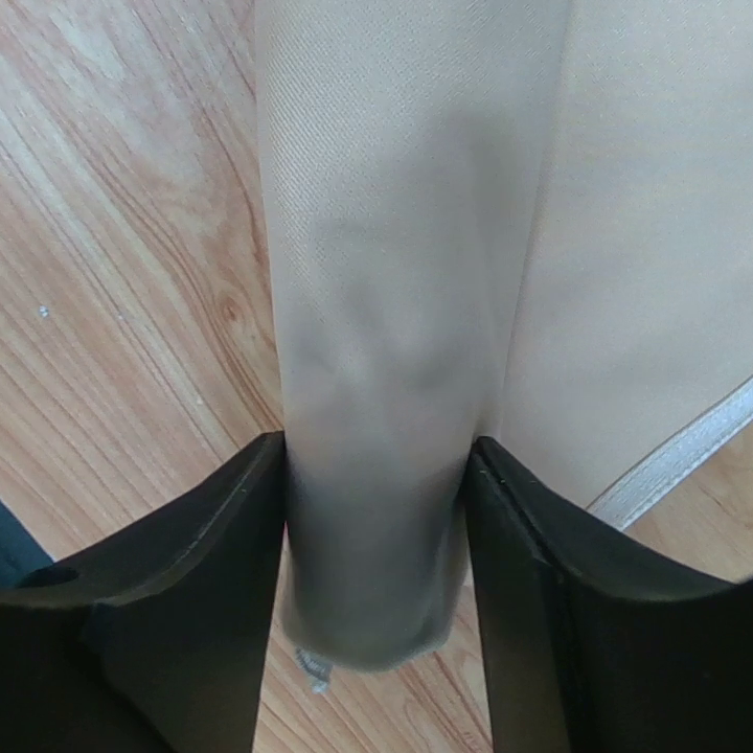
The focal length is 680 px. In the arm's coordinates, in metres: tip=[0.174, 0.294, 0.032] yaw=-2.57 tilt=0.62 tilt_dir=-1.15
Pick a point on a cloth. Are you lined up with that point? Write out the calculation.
Cloth: pixel (589, 186)
Spot straight below the gripper: (371, 451)
Offset right in the image ≈ 0.052 m
Offset up in the image ≈ 0.057 m
Image right, in the arm's axes = (cos(yaw), sin(yaw)) = (cos(-2.57), sin(-2.57)) = (-0.841, -0.541)
Image up, in the arm's axes = (-sin(yaw), cos(yaw)) = (0.541, -0.841)
Move = offset right * image right + offset up * image up = 0.052 * (-0.841, -0.541) + 0.057 * (0.541, -0.841) = (-0.013, -0.076) m
New position = tip + move = (0.174, 0.294) + (-0.013, -0.076) = (0.161, 0.218) m
Distance to move = sqrt((-0.013)^2 + (-0.076)^2) = 0.077 m
Lined up (within 0.02 m)? 0.077 >= 0.02, so no
